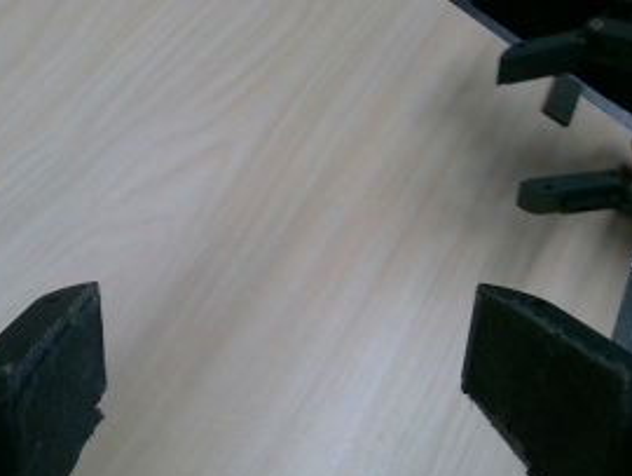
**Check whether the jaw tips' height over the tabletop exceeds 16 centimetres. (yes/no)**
no

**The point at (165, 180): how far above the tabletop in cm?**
It's 0.0 centimetres up.

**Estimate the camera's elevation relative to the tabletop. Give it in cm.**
It's 22.0 centimetres up.

